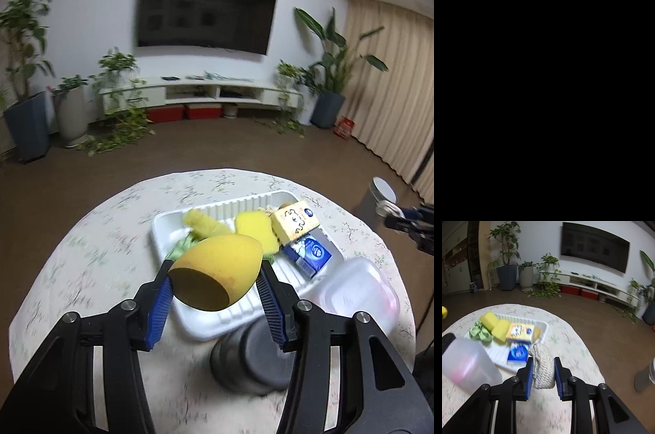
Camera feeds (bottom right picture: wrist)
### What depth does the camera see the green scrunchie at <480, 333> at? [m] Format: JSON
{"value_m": 0.268}

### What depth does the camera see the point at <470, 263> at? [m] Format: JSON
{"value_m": 1.536}

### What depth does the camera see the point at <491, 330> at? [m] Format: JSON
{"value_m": 0.292}

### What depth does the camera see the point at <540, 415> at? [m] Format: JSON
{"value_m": 0.153}

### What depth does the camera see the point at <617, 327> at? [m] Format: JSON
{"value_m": 1.183}

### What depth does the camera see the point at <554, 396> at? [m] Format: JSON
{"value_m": 0.191}

